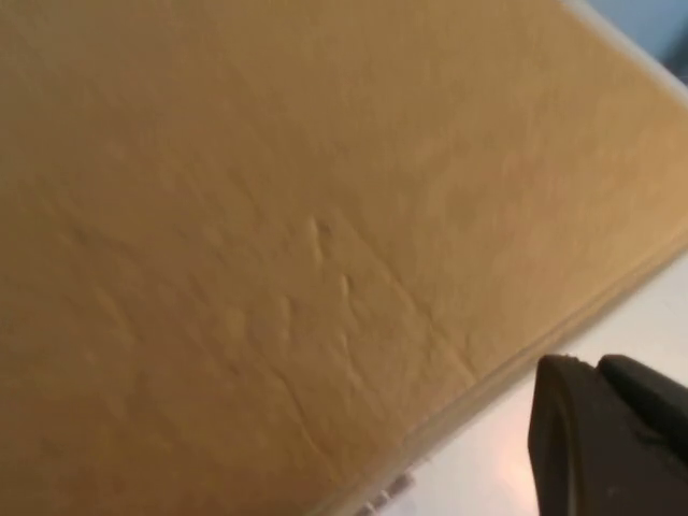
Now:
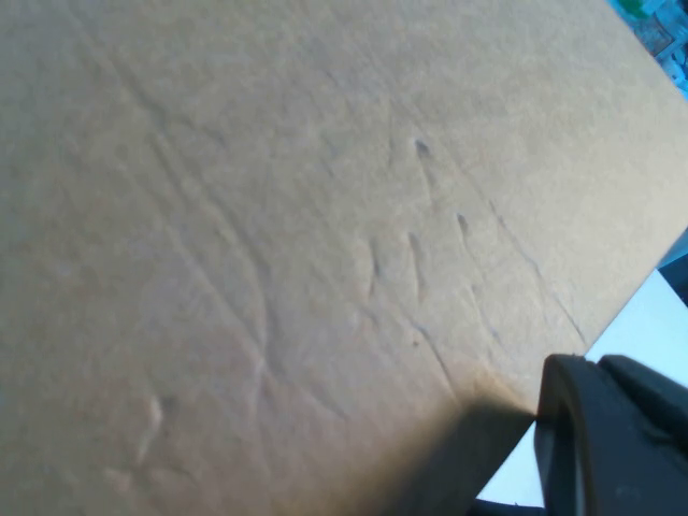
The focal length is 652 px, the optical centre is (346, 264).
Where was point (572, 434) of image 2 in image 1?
on the gripper
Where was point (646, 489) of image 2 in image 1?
on the gripper
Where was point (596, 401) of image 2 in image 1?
on the gripper
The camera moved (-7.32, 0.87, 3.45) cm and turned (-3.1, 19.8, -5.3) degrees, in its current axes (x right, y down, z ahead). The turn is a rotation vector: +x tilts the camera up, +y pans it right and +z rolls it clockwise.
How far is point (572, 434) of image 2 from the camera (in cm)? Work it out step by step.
In image 1: it moves with the camera, so can't triangulate
Estimated depth ≈ 9.4 cm
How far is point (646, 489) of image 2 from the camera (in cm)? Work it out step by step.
In image 1: it moves with the camera, so can't triangulate
Estimated depth ≈ 7.6 cm
